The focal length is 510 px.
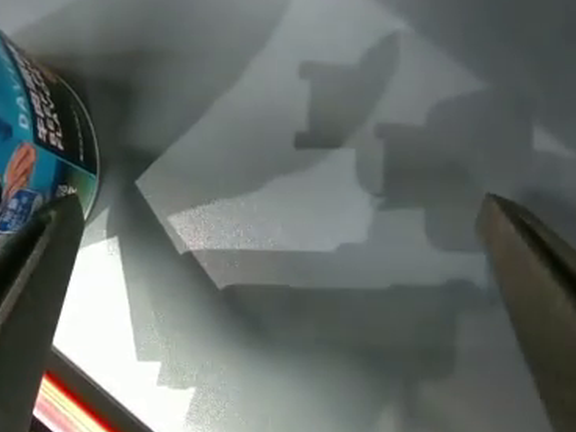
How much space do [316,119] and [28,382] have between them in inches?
3.97

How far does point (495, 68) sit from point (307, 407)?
0.113m

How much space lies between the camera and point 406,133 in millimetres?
152

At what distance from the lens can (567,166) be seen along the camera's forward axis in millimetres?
155

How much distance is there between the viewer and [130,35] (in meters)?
0.151

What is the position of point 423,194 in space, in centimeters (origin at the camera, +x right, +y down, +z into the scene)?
(3.8, -0.6, 15.1)

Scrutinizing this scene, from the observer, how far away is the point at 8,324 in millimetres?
83

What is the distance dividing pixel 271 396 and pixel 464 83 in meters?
0.107

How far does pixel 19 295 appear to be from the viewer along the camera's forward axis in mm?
87

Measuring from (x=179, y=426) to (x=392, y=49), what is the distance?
128 mm

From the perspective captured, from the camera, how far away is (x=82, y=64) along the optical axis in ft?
0.494

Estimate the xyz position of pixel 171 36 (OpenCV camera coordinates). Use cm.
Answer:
(-3.5, -5.3, 15.1)

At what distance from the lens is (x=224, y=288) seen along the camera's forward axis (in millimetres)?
150

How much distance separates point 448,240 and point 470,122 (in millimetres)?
34

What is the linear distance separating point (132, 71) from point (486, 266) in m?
0.116

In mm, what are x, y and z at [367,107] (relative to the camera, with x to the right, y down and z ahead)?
(22, -31, 152)

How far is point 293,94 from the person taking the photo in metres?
0.151

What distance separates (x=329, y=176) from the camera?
149mm
